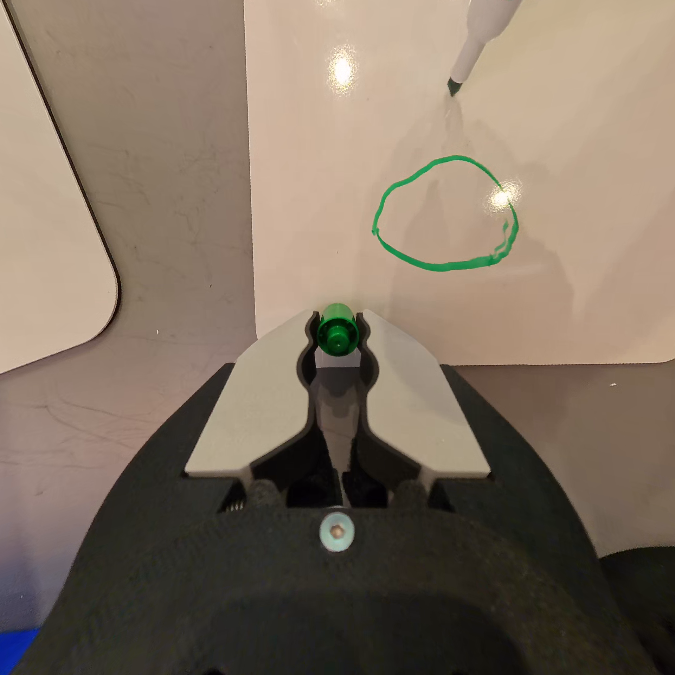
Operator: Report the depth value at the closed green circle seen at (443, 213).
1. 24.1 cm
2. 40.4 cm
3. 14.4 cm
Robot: 3.
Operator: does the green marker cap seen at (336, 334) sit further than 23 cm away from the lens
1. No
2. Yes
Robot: 1.
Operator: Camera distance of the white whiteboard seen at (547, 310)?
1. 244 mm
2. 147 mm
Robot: 2.
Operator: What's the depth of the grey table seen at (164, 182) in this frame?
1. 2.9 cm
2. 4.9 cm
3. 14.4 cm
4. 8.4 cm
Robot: 3.
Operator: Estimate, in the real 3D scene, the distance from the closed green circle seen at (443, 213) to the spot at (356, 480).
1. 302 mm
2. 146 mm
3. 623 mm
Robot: 2.
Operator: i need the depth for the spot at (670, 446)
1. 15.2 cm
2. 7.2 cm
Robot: 1.
